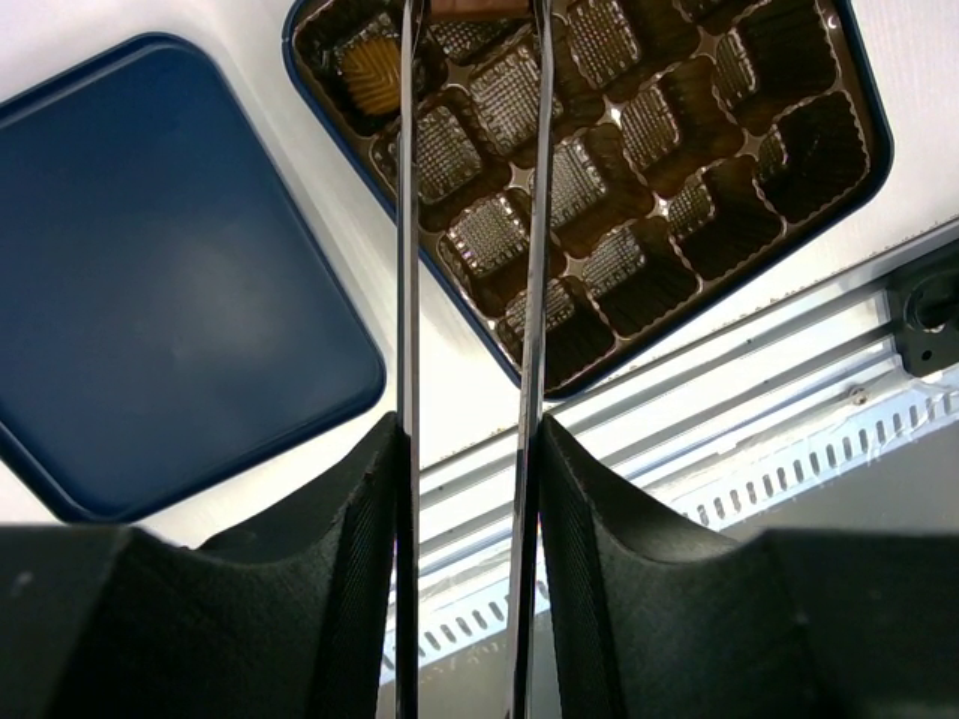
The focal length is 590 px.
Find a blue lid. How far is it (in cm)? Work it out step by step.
Pixel: (185, 340)
Opposite edges: (33, 91), (226, 477)
Span in the image = √((226 - 33)² + (477 - 91)²) = 432 px
Actual span ≈ 19.2 cm
Depth = focal length · actual span / span in the image = 590 · 19.2 / 432 = 26.2 cm
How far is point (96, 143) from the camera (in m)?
0.244
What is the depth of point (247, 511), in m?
0.321
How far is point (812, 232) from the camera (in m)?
0.251
